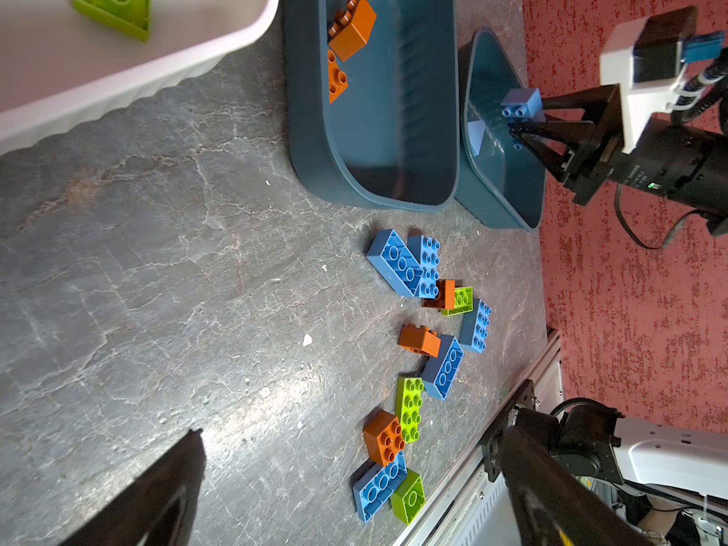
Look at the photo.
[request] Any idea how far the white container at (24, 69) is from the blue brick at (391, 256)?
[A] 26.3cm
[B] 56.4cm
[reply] [A]
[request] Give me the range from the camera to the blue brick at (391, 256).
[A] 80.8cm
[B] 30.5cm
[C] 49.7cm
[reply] [B]
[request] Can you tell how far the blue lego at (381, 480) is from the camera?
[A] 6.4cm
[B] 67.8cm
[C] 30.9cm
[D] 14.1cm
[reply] [C]
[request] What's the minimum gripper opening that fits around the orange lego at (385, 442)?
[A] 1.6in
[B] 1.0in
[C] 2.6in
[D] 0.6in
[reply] [A]
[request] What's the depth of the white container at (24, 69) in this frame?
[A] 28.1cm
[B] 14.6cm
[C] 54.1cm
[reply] [B]
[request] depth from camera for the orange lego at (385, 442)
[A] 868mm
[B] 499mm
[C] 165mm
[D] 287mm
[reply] [D]
